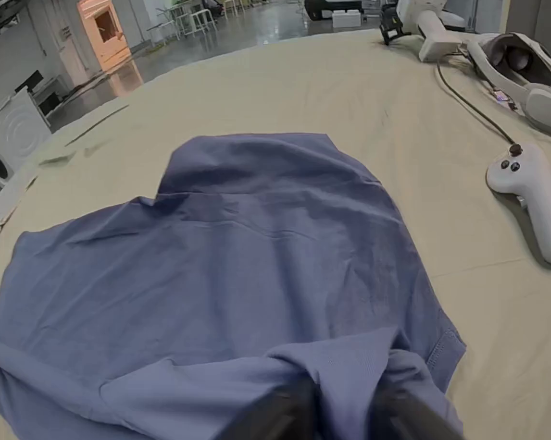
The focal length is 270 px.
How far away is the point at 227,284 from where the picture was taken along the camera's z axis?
0.707 feet

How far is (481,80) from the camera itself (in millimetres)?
353

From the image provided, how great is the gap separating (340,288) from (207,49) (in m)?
3.840

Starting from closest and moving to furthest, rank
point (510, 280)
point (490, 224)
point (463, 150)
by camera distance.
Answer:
point (510, 280)
point (490, 224)
point (463, 150)

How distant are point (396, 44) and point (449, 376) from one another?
2.250 ft

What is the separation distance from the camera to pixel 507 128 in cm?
25.8

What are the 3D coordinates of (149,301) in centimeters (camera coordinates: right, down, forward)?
(-11.7, 6.8, 22.6)

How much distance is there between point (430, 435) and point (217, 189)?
0.830 feet

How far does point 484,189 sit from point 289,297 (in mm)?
210

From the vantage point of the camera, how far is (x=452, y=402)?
0.378 feet

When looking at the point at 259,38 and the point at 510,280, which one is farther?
the point at 259,38

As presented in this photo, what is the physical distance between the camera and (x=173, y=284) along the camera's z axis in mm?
230

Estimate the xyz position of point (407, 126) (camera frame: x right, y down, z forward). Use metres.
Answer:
(0.152, -0.118, 0.292)

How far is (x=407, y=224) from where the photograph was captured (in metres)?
0.206

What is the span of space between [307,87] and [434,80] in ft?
0.694

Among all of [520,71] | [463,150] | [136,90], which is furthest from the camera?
[136,90]

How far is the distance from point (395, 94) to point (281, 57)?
0.330 metres

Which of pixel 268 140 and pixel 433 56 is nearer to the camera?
pixel 268 140

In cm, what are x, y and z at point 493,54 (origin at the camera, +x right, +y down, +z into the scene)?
(36.1, -32.7, 32.9)

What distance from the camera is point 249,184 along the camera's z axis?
26.1 cm

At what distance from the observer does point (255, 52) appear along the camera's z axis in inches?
25.79

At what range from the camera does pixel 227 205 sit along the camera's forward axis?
0.844ft

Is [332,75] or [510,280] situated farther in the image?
[332,75]
